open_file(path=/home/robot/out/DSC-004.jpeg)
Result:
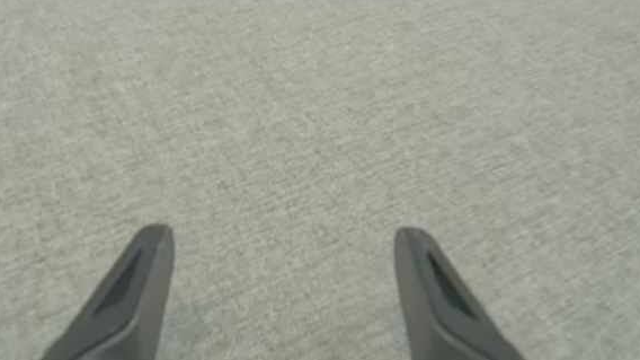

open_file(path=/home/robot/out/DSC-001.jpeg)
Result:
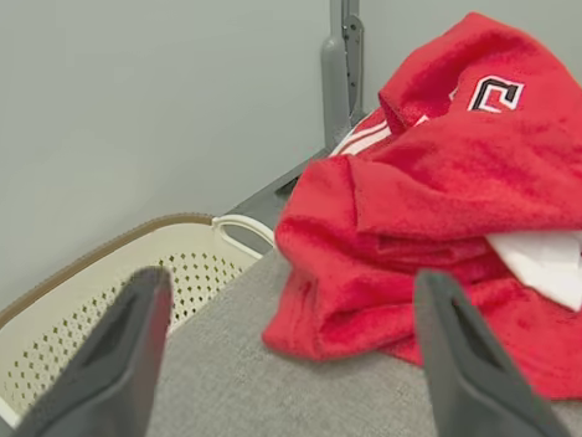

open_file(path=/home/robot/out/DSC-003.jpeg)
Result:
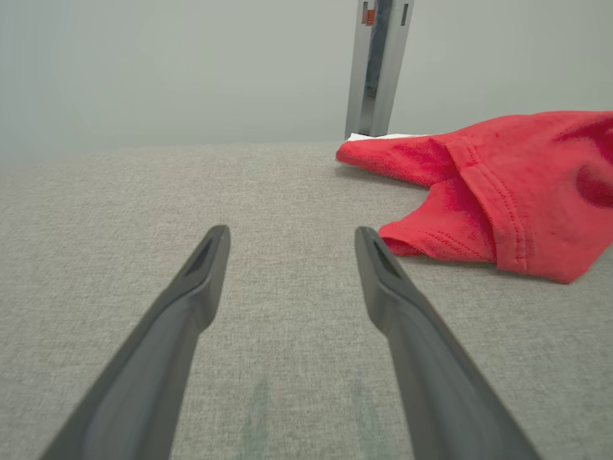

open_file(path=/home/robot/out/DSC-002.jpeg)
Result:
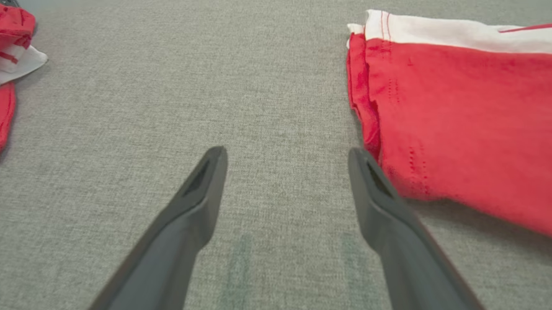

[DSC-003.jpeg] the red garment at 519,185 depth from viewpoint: 8 inches
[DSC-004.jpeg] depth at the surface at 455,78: 8 inches
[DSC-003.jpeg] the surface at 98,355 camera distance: 6 inches
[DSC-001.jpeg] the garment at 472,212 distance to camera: 10 inches
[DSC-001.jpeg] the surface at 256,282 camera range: 12 inches
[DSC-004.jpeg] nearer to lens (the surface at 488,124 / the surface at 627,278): The surface at 627,278
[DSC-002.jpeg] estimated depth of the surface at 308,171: 6 inches
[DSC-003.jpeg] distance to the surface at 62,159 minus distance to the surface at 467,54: -11 inches
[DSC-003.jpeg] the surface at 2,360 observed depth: 6 inches
